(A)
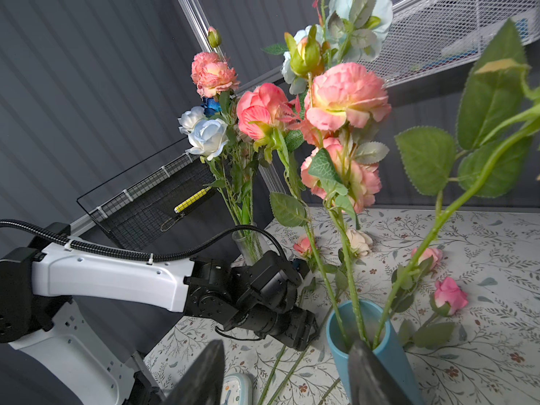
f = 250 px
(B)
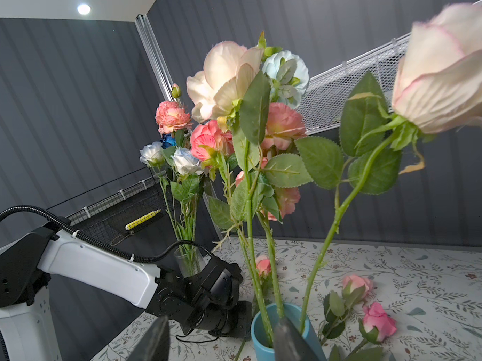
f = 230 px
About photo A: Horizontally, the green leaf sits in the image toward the right.
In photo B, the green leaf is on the right.
